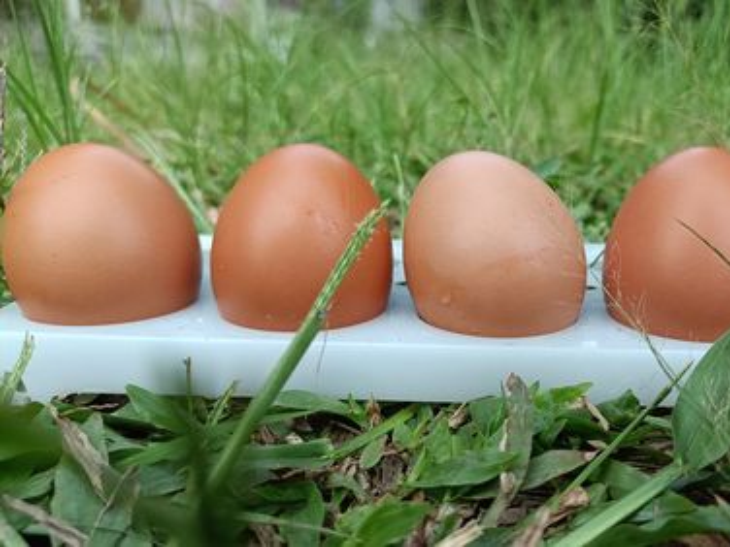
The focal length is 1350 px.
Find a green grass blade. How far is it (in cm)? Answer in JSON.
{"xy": [292, 353], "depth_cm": 25.6}
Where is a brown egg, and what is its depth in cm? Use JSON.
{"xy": [684, 262], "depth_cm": 35.3}
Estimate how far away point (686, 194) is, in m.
0.36
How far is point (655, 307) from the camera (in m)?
0.36
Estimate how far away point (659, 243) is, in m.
0.36
